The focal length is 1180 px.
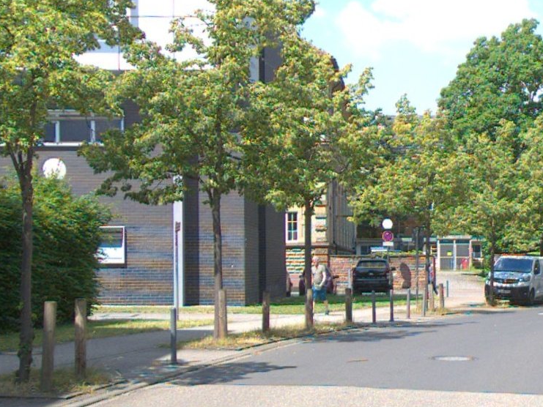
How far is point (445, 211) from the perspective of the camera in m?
43.4

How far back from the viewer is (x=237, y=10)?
67.1 feet

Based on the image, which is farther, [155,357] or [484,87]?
[484,87]

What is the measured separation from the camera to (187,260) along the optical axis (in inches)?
1627

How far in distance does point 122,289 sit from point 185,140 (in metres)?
20.0

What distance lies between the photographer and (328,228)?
68572 mm

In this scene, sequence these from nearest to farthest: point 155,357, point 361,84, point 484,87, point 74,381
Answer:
point 74,381 → point 155,357 → point 361,84 → point 484,87

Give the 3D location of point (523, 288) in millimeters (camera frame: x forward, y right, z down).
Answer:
(45711, 9850, 3185)

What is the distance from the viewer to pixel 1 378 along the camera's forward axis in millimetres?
15714

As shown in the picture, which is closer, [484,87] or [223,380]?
[223,380]

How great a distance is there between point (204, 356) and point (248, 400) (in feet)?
20.9

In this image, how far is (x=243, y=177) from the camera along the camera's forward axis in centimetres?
2201

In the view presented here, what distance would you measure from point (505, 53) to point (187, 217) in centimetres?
4188

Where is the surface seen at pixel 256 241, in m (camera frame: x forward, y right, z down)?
(43.99, -0.53, 1.35)

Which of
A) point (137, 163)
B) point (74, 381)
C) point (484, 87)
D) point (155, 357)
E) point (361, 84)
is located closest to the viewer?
point (74, 381)

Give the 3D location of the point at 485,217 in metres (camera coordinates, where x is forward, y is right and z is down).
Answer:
(42.71, 7.76, 0.47)

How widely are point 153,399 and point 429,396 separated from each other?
10.5ft

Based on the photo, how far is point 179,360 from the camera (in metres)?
18.5

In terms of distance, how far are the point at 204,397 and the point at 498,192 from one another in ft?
104

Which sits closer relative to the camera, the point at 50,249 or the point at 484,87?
the point at 50,249

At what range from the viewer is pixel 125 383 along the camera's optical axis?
51.1 feet

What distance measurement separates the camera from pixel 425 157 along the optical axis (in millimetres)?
36408

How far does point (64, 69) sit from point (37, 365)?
4860 mm
